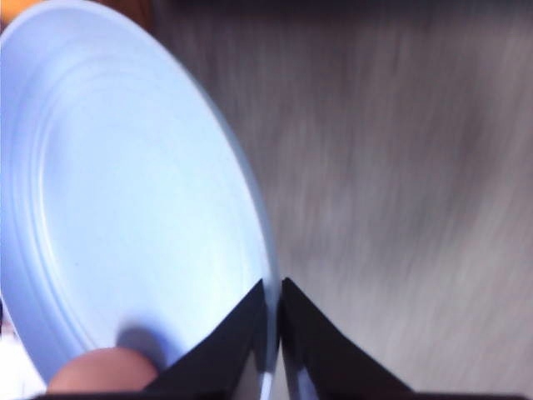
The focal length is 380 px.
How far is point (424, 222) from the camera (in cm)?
19.3
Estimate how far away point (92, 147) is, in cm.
17.2
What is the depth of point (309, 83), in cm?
22.1
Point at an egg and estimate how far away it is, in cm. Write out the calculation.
Pixel: (113, 368)
Endpoints: (59, 371), (155, 368)
Size in pixels = √((155 − 59)² + (371 − 368)²) = 96 px
Actual size ≈ 4.4 cm
Distance = focal length × actual size ÷ size in pixels = 380 × 4.4 ÷ 96 = 17.4 cm
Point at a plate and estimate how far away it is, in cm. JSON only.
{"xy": [136, 237], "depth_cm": 17.0}
